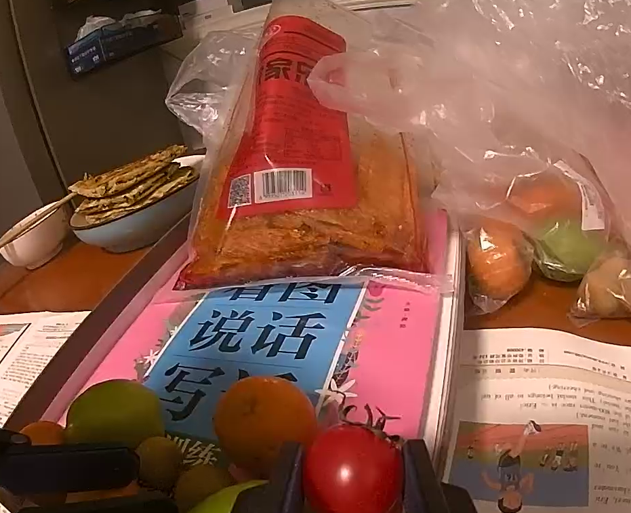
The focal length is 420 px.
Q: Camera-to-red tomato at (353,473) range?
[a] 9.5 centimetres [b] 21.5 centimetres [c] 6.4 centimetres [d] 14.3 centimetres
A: a
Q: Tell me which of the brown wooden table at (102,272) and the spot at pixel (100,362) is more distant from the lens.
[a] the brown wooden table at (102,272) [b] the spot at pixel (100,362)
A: a
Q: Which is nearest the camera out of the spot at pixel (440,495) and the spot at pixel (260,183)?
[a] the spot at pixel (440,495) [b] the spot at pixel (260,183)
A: a
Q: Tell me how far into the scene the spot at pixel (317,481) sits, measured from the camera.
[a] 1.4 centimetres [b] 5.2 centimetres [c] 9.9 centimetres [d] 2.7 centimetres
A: c
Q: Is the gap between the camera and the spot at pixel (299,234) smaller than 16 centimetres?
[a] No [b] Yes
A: a
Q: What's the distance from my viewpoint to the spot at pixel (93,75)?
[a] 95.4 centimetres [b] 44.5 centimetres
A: a
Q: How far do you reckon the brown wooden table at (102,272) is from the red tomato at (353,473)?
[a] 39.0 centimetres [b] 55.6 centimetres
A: a
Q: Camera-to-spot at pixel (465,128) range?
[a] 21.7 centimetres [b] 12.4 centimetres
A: a
